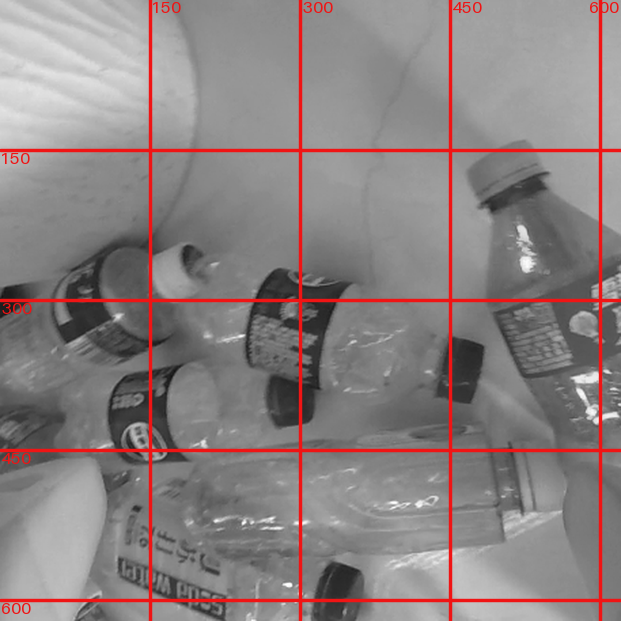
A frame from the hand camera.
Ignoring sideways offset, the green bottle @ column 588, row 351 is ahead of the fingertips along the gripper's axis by 3.9 in.
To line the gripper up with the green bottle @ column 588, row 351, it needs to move 3.8 in to the right.
